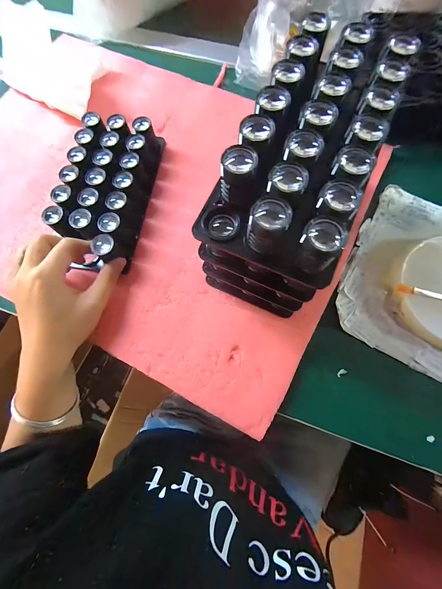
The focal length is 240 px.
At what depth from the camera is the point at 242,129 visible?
15.6 centimetres

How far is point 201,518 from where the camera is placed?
23.3 cm

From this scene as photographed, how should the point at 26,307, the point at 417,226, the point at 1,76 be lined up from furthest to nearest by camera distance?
the point at 1,76 → the point at 417,226 → the point at 26,307

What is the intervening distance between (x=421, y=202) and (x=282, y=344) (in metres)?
0.246

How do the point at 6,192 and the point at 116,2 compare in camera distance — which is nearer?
the point at 6,192

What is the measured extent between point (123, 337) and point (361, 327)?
0.252 m

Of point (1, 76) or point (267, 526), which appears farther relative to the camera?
point (1, 76)

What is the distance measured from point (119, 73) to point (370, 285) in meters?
0.450

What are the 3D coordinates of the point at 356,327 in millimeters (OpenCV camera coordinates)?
(143, 35, 259)

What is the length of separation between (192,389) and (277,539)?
0.629 ft

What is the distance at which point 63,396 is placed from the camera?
0.851 ft

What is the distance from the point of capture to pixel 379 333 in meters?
0.256

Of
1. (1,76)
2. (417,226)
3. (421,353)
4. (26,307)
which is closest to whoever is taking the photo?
(26,307)

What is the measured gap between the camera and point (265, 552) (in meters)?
0.246

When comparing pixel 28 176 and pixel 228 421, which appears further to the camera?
pixel 28 176

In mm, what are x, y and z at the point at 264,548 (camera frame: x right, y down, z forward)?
(45, 260, 251)

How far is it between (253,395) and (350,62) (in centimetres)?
27.2

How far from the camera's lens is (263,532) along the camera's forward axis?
0.872 feet

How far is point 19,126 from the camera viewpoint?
0.340 metres

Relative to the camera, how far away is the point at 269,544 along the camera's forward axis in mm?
255

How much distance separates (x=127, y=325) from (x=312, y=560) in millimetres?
295

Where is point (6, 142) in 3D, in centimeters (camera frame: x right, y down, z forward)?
(-29.4, -20.8, 33.5)

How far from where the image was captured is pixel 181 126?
1.097 feet
